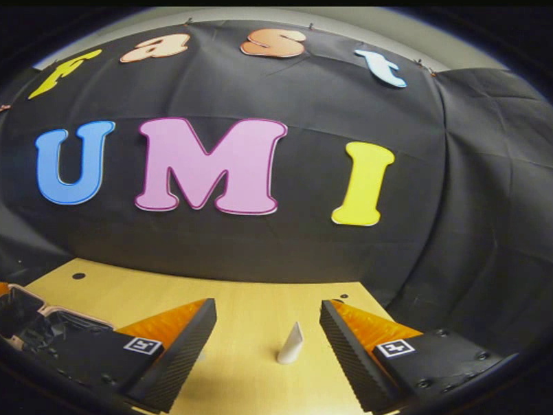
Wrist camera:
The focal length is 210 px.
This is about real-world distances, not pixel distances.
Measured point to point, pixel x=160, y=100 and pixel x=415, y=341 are 67.1 centimetres apart.
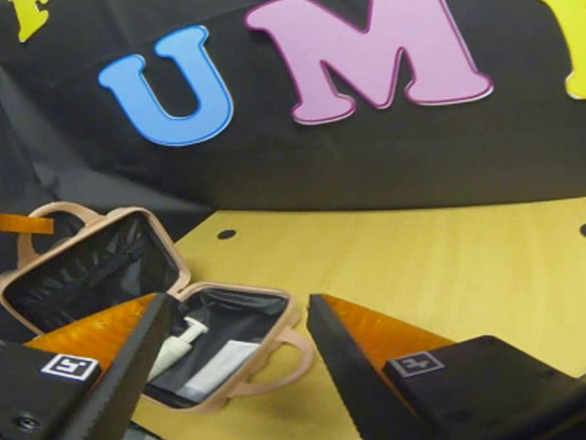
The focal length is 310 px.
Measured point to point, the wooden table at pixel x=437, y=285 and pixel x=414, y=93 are 38.6 centimetres apart.
